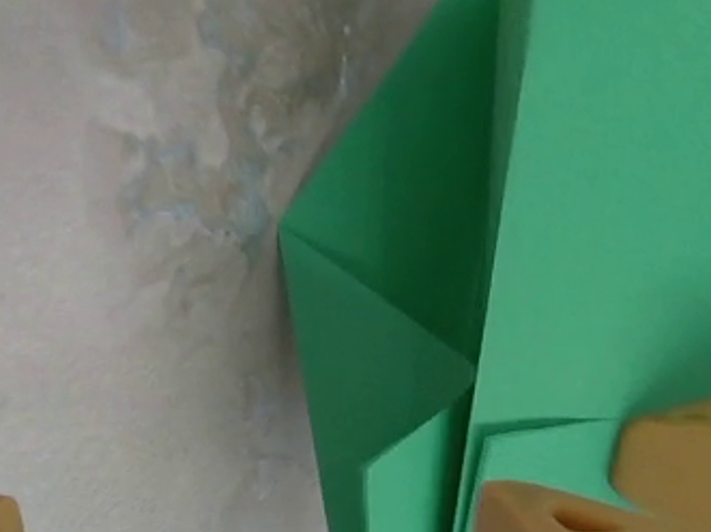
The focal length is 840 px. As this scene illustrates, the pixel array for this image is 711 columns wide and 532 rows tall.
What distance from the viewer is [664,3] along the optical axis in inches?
6.52

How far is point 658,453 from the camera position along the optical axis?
7.15 inches

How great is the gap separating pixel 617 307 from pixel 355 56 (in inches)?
3.31

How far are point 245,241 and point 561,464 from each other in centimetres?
7.8

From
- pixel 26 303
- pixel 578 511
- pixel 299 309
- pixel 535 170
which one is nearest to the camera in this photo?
pixel 578 511

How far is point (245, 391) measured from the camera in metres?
0.192

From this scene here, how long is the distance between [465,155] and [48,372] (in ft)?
0.356

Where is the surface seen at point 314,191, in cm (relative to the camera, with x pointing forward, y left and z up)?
(19.6, 1.0, 1.7)

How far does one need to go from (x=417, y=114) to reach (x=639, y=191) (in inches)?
2.26

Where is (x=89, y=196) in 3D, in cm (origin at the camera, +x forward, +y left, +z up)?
(14.5, 4.8, 1.2)

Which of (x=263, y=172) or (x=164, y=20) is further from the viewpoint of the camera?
(x=263, y=172)

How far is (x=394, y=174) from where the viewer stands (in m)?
0.200

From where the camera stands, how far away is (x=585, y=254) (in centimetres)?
16.5

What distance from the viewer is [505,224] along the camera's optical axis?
0.158 metres

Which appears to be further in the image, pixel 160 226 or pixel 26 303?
pixel 160 226

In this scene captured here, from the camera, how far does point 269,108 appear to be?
18.2 cm

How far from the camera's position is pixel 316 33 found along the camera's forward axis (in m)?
0.190

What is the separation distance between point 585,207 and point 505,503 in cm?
8.8

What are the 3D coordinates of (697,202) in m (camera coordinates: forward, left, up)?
(0.176, -0.067, 0.013)

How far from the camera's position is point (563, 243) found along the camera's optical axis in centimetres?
16.2

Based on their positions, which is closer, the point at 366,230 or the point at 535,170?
the point at 535,170

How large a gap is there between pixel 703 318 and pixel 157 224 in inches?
4.46

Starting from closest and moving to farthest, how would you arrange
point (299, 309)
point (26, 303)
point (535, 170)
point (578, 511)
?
point (578, 511) → point (26, 303) → point (535, 170) → point (299, 309)
